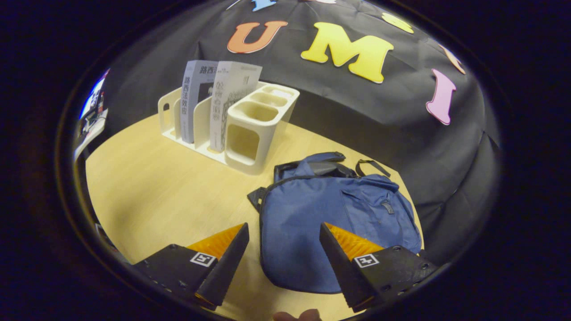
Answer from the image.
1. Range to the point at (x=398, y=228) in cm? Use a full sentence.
The point at (x=398, y=228) appears at a camera distance of 25.4 cm.
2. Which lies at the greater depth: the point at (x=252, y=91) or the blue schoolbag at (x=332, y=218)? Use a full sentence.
Of the pair the point at (x=252, y=91) and the blue schoolbag at (x=332, y=218), the one farther out is the point at (x=252, y=91).
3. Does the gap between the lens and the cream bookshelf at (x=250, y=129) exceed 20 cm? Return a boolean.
true
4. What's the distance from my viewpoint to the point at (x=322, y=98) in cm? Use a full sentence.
The point at (x=322, y=98) is at a depth of 54.5 cm.
